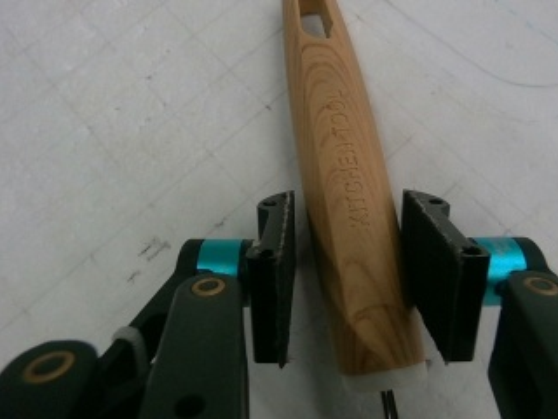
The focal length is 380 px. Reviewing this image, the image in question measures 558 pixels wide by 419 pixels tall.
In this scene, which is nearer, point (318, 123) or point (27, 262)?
point (318, 123)

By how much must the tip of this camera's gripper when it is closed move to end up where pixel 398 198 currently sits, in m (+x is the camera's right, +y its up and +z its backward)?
(0.017, 0.010, 0.003)

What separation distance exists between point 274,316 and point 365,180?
3.8cm

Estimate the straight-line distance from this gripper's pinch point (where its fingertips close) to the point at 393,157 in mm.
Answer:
27

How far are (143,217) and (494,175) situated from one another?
0.345 ft

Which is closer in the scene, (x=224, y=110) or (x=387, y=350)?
(x=387, y=350)

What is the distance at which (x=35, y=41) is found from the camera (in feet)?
0.466

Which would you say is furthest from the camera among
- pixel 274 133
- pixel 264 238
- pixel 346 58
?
pixel 274 133

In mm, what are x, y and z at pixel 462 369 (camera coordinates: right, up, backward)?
(48, -41, -94)

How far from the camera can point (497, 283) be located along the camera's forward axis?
0.069m

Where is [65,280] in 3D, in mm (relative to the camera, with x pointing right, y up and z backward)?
(-63, -21, -117)

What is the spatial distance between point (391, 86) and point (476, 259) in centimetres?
7.3

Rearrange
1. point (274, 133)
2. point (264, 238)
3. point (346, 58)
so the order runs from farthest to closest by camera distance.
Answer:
point (274, 133)
point (346, 58)
point (264, 238)

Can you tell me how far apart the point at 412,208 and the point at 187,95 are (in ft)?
0.273

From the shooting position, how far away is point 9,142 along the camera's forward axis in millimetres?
132

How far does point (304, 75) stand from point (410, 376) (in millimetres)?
74

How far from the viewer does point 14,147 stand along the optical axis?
131 mm

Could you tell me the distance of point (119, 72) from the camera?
13.4 cm

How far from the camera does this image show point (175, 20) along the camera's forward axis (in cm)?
13.6

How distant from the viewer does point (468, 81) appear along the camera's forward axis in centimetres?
11.5

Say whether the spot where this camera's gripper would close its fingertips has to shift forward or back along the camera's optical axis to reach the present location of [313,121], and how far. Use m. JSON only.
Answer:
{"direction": "back", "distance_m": 0.019}

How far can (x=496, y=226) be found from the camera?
0.102 meters

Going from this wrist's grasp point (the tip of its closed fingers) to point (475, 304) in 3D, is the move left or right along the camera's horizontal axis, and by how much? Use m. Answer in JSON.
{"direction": "right", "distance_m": 0.017}

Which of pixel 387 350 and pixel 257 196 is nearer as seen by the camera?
pixel 387 350

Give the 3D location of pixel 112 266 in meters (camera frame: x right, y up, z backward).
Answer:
(-0.049, -0.017, -0.116)

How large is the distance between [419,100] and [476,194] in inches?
1.35

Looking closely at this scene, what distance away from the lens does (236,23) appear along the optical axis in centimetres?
13.2
